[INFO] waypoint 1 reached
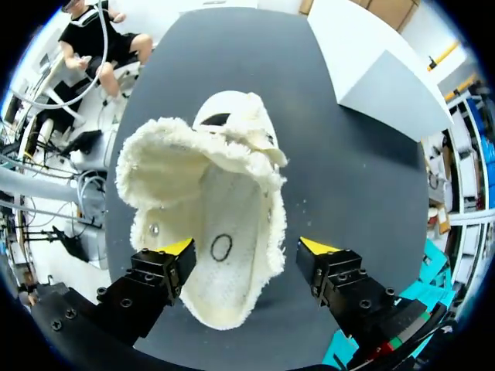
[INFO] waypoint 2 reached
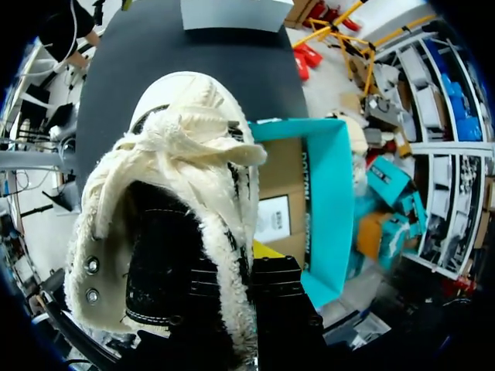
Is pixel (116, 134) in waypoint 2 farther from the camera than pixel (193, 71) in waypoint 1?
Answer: yes
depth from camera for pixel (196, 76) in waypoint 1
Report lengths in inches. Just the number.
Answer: 8.4
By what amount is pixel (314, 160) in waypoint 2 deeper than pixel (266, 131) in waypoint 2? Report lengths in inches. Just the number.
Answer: 3.2
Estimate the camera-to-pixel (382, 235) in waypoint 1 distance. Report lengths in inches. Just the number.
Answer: 7.6
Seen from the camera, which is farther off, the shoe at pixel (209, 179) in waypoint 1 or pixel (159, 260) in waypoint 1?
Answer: shoe at pixel (209, 179) in waypoint 1
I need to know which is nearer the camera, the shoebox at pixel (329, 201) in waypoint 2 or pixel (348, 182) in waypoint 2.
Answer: pixel (348, 182) in waypoint 2
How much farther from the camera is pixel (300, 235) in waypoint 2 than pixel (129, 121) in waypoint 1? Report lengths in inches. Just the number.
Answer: 8.4
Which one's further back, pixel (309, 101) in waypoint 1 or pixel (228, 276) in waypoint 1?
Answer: pixel (309, 101) in waypoint 1
